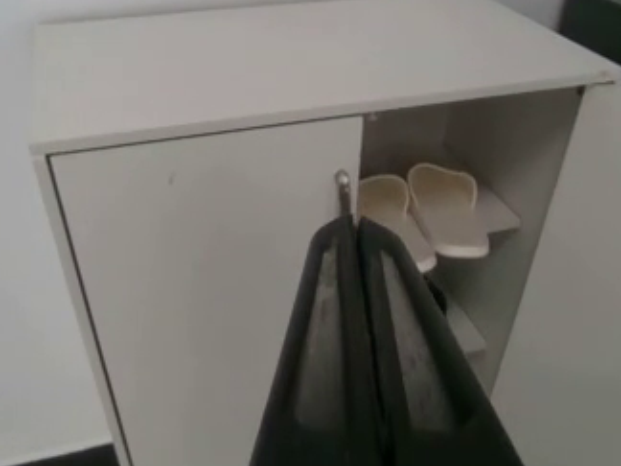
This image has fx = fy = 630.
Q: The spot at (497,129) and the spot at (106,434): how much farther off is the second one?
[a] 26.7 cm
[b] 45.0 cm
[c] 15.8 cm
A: a
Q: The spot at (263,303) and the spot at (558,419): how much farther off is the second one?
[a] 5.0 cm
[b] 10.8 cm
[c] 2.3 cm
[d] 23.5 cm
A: d
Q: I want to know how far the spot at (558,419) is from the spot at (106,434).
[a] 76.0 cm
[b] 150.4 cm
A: a
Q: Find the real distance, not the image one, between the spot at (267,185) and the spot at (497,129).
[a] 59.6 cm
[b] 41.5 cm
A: b
